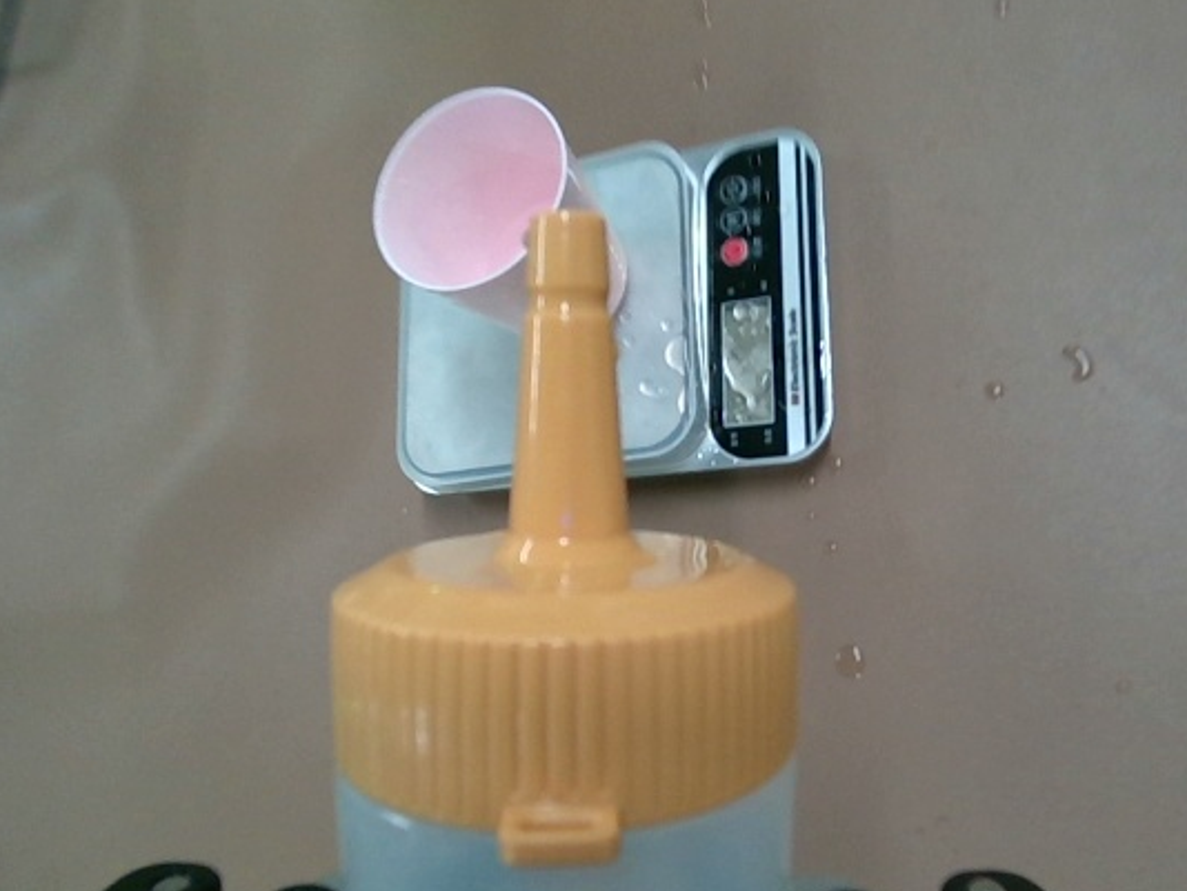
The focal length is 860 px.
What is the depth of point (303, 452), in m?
0.47
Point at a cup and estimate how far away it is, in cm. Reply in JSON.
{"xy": [483, 161], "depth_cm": 33.1}
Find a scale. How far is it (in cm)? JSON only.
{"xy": [721, 223], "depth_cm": 37.3}
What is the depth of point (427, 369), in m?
0.40
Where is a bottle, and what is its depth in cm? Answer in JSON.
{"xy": [567, 683], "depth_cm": 7.1}
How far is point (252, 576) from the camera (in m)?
0.47
